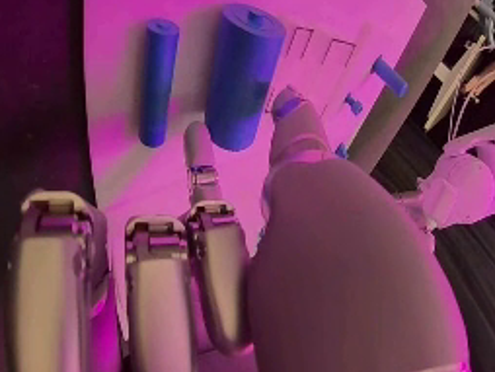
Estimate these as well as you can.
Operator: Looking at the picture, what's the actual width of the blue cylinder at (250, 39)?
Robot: roughly 29 mm
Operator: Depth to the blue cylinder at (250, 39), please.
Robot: roughly 108 mm
